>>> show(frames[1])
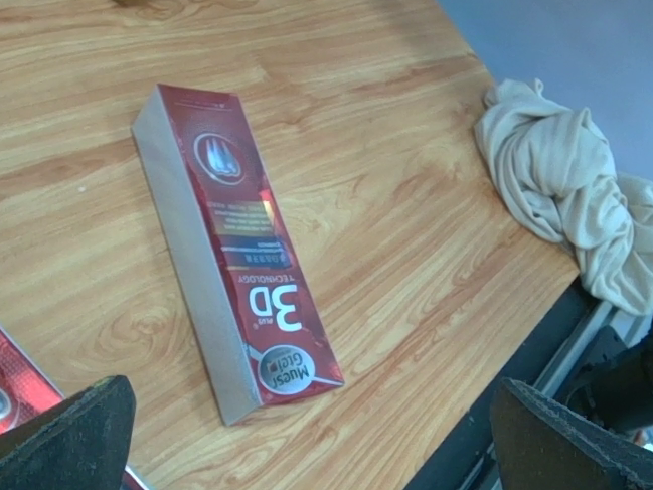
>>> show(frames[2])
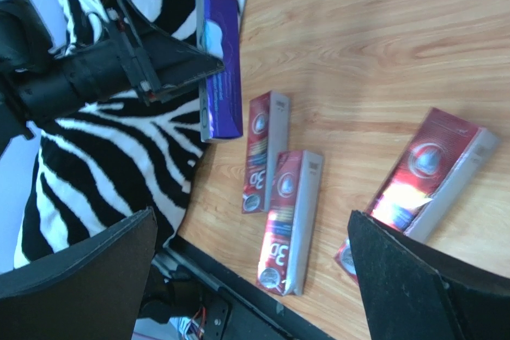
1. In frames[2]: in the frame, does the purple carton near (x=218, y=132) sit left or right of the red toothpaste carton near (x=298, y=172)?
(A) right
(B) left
B
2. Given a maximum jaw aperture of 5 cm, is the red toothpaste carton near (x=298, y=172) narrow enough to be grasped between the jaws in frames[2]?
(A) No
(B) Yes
A
